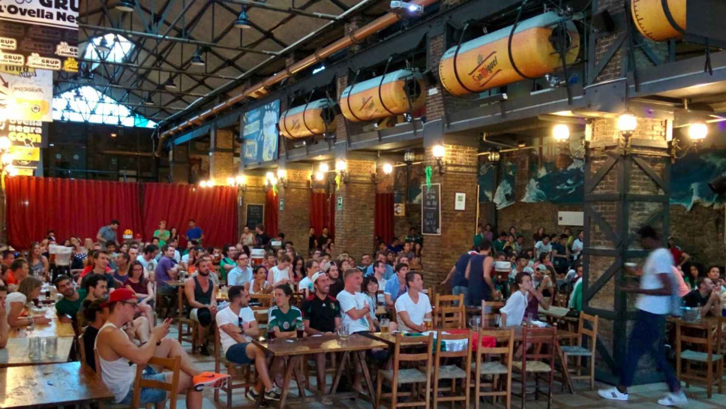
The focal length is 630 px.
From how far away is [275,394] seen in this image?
6254 mm

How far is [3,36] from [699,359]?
33.7 ft

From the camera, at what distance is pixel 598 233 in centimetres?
788

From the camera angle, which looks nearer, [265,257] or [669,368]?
[669,368]

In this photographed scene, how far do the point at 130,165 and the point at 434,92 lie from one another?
25742 mm

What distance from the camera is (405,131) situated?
12398 millimetres

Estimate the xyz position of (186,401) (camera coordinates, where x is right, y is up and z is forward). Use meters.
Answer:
(-1.41, -1.57, 5.00)

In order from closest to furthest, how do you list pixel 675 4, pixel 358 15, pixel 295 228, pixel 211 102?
1. pixel 675 4
2. pixel 358 15
3. pixel 295 228
4. pixel 211 102

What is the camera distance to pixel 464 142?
11266 mm

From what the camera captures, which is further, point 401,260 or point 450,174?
point 450,174

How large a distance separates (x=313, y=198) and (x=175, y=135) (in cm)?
1241

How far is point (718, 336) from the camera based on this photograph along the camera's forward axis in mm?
7316

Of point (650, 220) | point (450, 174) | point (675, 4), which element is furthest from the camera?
point (450, 174)

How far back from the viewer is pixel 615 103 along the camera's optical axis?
7.47 metres

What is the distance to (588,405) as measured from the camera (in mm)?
6633

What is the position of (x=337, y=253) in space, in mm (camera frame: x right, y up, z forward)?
(-608, -1170, 15023)

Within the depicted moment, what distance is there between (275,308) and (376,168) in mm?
9355

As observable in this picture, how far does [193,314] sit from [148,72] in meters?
17.4

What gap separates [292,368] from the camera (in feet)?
18.9

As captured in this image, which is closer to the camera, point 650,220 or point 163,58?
point 650,220

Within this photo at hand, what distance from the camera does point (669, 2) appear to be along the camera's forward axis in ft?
20.4

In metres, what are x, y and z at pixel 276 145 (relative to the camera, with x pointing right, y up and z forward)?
(-2.49, 1.69, 18.08)

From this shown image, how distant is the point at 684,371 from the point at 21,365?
7.58 meters
